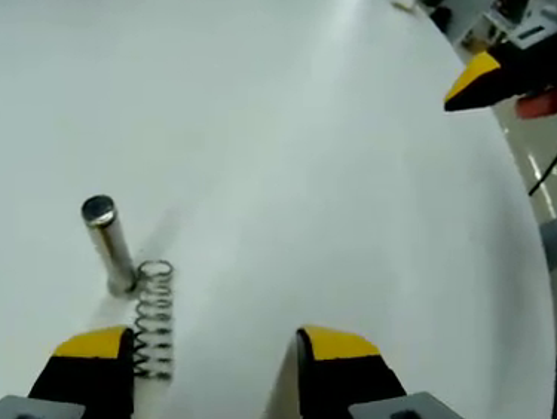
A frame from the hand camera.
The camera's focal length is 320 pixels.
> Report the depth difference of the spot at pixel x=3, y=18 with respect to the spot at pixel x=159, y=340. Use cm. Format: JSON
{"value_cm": 17.6}
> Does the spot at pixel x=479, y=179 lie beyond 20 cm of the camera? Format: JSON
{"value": true}
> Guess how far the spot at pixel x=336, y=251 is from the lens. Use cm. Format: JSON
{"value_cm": 16.6}
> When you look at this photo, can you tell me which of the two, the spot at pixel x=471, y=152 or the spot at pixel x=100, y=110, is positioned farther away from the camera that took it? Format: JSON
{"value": "spot at pixel x=471, y=152"}
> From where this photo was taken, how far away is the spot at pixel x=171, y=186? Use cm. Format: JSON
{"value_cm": 16.7}
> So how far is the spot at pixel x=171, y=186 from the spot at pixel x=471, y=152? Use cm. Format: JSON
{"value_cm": 28.5}
